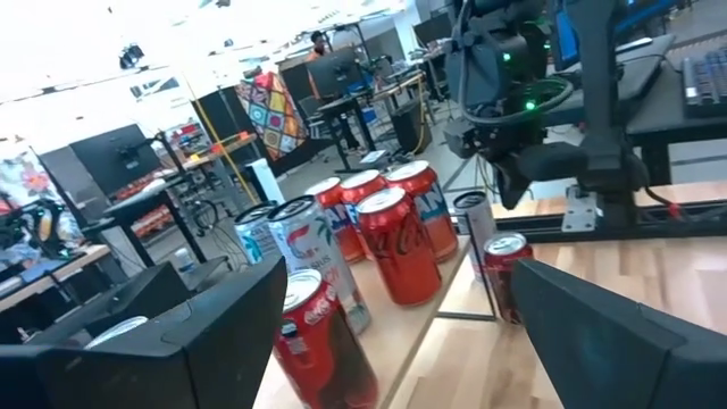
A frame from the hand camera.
- the red cola can near <319, 353> lateral side vs the fingertips: left
- the silver can near <299, 225> lateral side vs the fingertips: left
- the dark red can near <508, 248> lateral side vs the fingertips: right
- the red cola can near <319, 353> ahead of fingertips along the tool axis: 0.12 metres
- the silver can near <299, 225> ahead of fingertips along the tool axis: 0.23 metres
- remaining stroke from the gripper tips to the dark red can near <508, 248>: 0.34 metres
